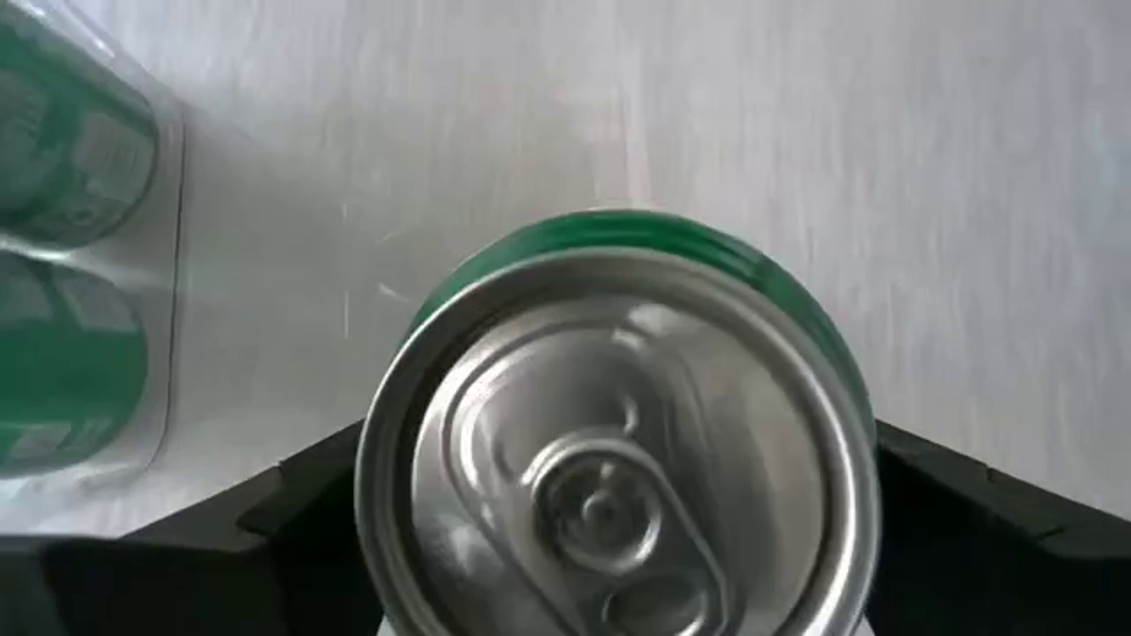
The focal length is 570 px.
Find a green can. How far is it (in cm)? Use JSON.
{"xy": [76, 117], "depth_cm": 16.5}
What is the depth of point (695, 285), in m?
0.068
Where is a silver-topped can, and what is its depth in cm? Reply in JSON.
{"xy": [619, 488], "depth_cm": 6.8}
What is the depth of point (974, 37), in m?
0.201
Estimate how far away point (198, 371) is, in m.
0.192
